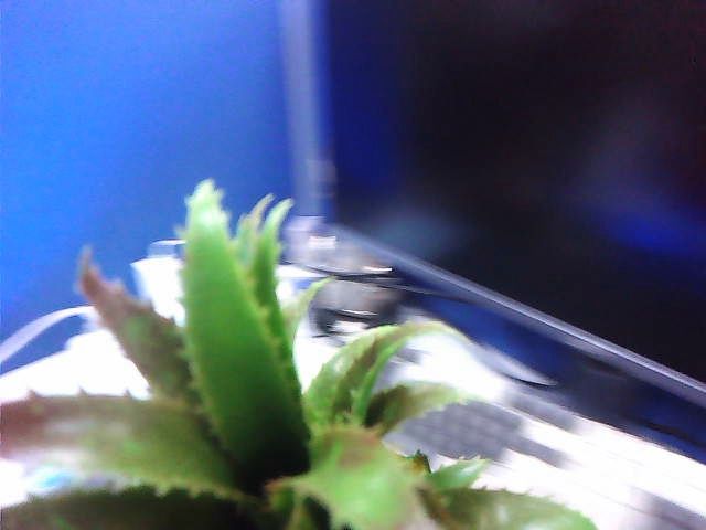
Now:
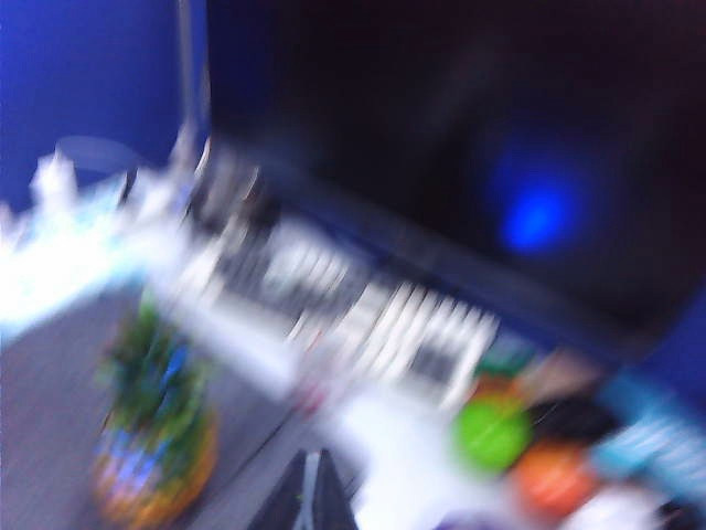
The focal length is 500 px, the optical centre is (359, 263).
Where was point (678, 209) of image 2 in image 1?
out of view
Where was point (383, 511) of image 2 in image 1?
out of view
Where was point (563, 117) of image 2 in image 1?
out of view
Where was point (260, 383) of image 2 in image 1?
out of view
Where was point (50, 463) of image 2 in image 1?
out of view
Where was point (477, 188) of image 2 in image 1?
out of view
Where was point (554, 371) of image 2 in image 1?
out of view
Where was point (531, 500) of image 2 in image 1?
out of view
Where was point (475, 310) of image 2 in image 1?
out of view
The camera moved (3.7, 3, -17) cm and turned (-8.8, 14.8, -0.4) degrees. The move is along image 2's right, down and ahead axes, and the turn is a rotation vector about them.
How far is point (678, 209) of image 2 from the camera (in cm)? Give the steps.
Match in image 1: out of view, so can't triangulate
Depth ≈ 44.0 cm
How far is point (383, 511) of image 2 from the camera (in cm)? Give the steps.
Match in image 1: out of view, so can't triangulate
Depth ≈ 53.3 cm
